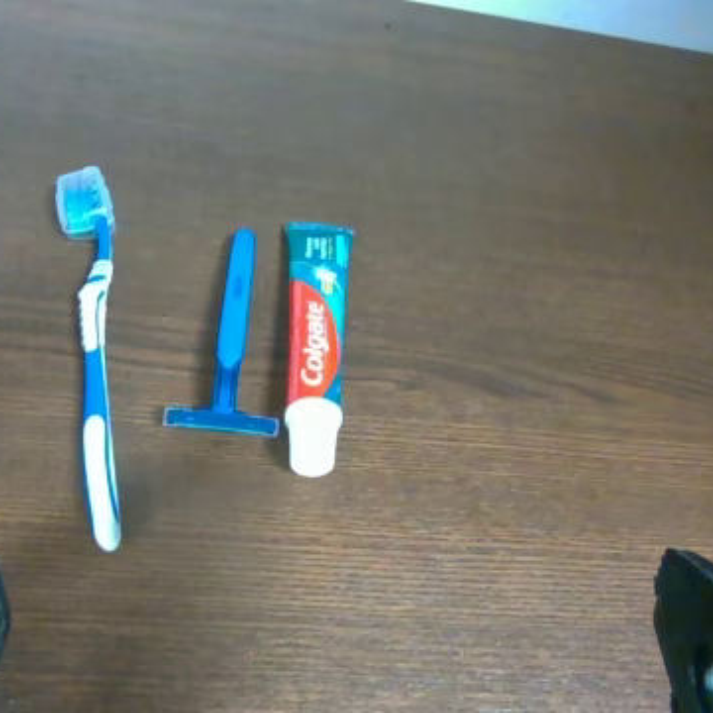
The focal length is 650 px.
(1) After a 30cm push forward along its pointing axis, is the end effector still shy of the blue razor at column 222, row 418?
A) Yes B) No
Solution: B
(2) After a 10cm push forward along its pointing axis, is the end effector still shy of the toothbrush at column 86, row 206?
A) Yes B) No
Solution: A
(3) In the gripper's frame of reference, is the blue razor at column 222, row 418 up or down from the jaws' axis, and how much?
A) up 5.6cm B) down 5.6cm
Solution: B
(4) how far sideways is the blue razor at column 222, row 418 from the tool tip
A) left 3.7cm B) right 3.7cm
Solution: A
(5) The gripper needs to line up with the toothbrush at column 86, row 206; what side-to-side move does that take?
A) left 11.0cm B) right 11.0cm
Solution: A
